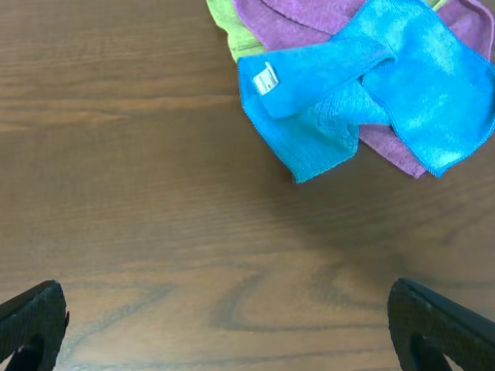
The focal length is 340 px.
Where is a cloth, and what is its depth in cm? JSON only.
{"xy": [395, 73], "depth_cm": 35.5}
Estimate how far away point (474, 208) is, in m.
0.33
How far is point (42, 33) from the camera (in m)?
0.39
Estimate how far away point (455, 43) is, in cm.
36.3
